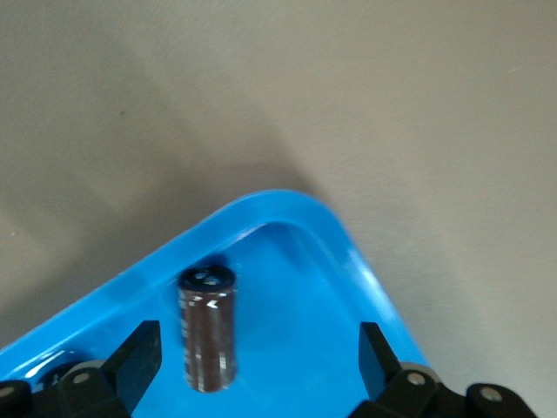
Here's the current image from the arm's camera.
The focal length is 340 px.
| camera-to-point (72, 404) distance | 9.1cm |
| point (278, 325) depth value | 20.1cm |
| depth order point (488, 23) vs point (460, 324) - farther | point (460, 324) |
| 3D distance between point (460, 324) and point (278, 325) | 11.5cm |
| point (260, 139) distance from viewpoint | 17.2cm |
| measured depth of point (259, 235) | 18.4cm |
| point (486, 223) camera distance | 19.1cm |
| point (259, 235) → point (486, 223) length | 12.9cm |
